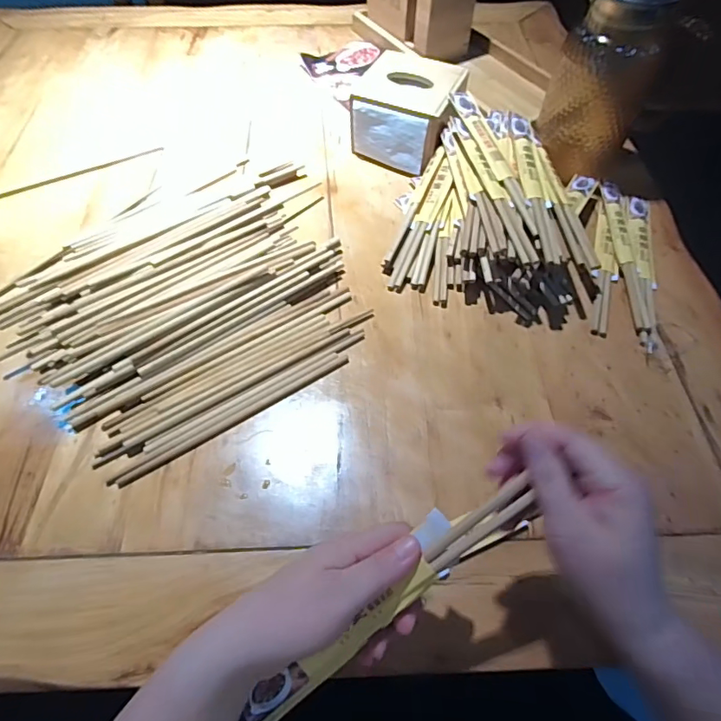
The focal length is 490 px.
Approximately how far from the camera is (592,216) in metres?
0.629

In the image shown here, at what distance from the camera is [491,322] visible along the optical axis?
53.3 cm

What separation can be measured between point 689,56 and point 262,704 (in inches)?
69.88

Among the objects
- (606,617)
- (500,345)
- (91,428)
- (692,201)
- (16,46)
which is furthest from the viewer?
(692,201)

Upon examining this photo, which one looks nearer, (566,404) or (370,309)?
(566,404)

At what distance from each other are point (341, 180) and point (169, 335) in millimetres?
328

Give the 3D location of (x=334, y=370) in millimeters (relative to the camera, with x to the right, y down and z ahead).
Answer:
(-27, 10, 496)

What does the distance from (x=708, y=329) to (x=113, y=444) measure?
0.613m

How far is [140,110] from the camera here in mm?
749

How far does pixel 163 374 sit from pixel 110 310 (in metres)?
0.091

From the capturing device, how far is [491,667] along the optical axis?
35.9 centimetres

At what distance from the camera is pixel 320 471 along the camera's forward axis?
1.434ft

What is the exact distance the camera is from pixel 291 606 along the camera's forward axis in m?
0.268

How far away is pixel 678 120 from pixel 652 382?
1.455 m

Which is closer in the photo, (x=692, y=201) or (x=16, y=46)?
(x=16, y=46)

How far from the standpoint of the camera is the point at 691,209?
58.75 inches

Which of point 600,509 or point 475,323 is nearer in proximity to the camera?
point 600,509

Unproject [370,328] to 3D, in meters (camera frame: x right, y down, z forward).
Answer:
(0.011, -0.035, 0.523)

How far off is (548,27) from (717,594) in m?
0.987

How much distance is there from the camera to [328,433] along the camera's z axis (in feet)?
1.500

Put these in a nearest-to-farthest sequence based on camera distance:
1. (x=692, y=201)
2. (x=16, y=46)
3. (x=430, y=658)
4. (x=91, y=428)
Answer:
(x=430, y=658), (x=91, y=428), (x=16, y=46), (x=692, y=201)

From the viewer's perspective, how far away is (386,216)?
631 millimetres

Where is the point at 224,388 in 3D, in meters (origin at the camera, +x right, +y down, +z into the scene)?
(-0.132, 0.027, 0.477)
